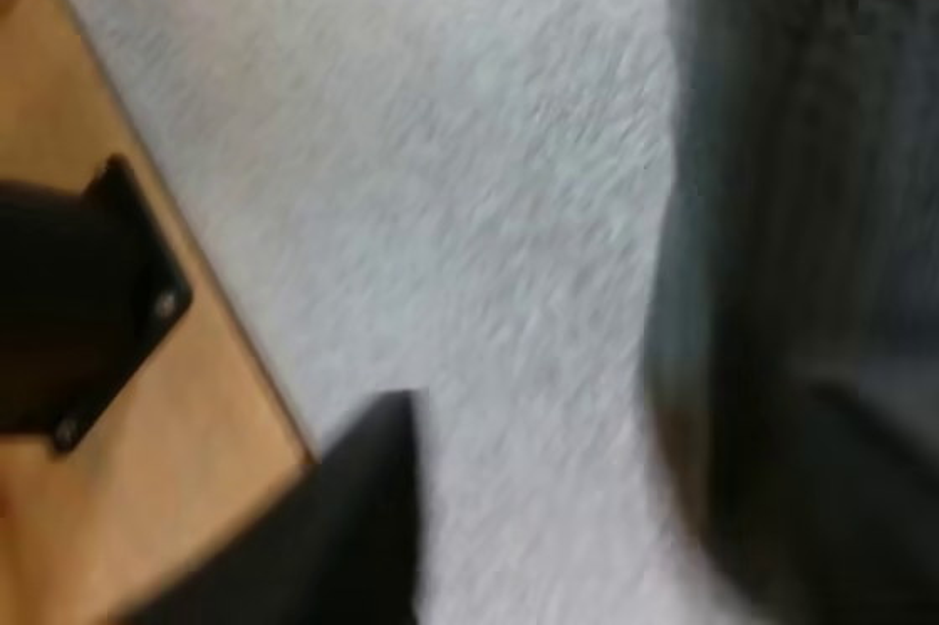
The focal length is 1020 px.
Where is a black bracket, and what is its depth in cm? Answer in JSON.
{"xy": [76, 315], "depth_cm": 33.9}
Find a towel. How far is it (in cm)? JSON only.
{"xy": [871, 242], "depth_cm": 22.2}
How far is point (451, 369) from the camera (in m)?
0.28
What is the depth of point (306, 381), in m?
0.32
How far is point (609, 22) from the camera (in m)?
0.28
